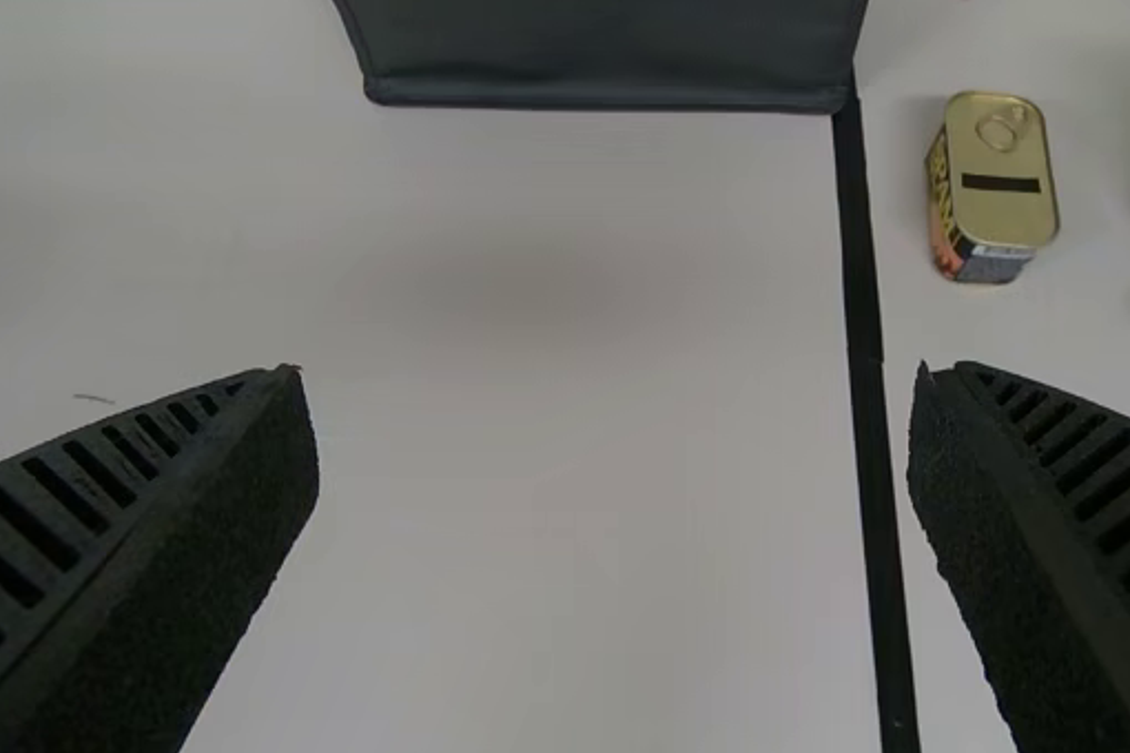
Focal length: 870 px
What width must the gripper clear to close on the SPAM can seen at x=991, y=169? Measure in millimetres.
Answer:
about 63 millimetres
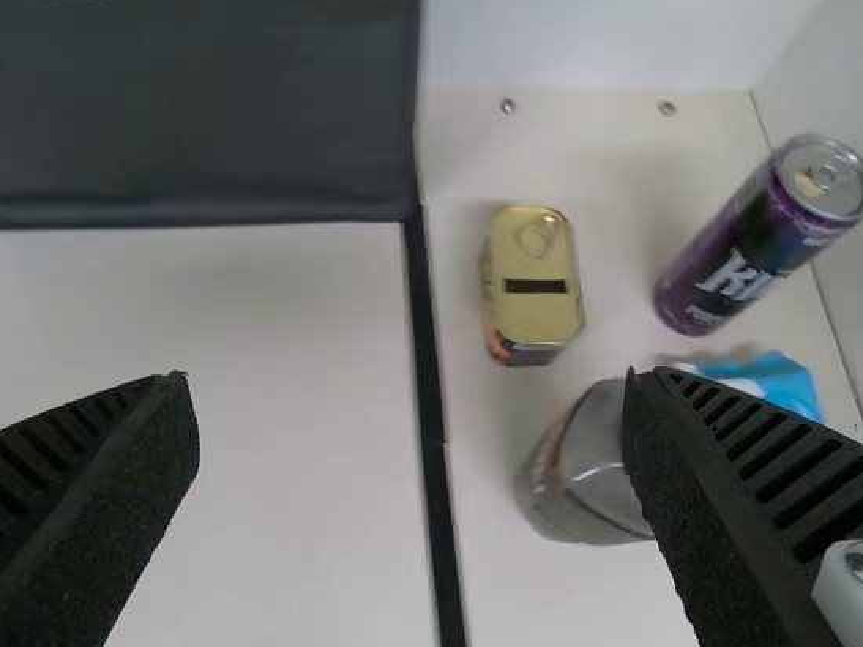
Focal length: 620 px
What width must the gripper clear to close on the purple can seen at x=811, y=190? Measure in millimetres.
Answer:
about 53 millimetres
